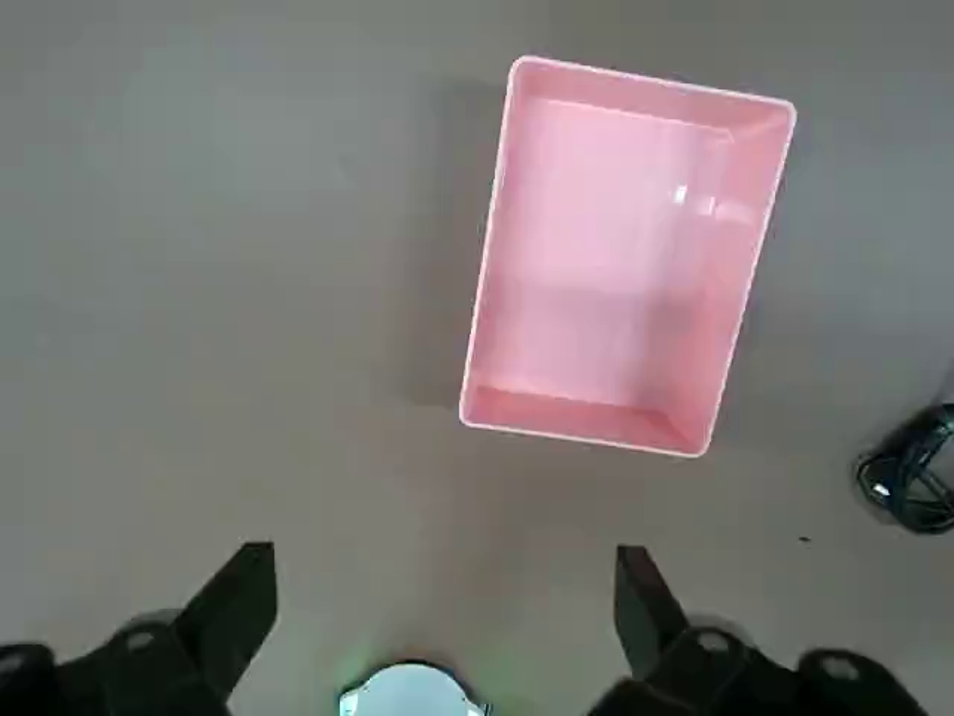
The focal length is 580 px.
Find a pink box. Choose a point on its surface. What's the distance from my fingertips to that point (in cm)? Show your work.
Where the fingertips would meet: pixel (449, 554), depth ≈ 15.6 cm
Pink box: pixel (620, 254), depth ≈ 60.3 cm
Ahead = object depth - fingertip depth = 60.3 - 15.6 = 44.7 cm
Right of the fingertips ≈ 15.5 cm
Down from the fingertips ≈ -16.7 cm
Straight-line distance = √(ahead² + right² + down²) = √(44.7² + 15.5² + (-16.7)²) = 50.2 cm
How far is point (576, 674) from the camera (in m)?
0.739
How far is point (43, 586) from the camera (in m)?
0.706
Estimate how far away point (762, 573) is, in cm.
70.2
